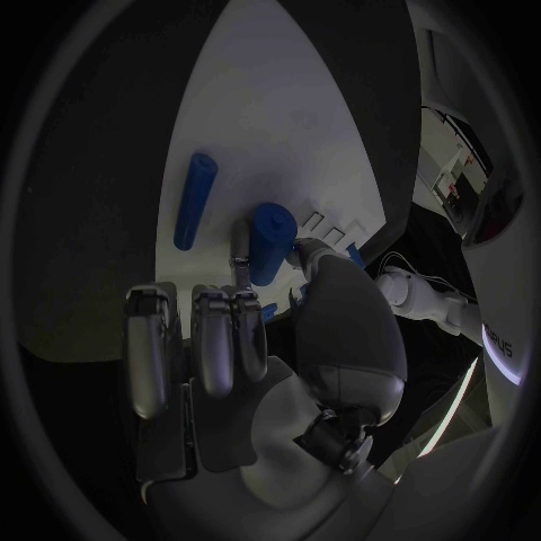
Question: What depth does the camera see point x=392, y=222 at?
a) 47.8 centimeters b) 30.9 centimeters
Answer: b

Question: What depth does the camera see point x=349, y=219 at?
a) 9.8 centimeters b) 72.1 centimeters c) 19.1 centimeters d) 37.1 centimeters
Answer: c

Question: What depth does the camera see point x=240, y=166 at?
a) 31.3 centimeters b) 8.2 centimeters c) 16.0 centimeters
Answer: b

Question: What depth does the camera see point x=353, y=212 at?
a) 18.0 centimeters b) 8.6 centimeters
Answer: a

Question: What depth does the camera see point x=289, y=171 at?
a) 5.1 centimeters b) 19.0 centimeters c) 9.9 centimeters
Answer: c

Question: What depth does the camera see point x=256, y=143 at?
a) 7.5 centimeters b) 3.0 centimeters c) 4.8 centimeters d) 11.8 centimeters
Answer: a

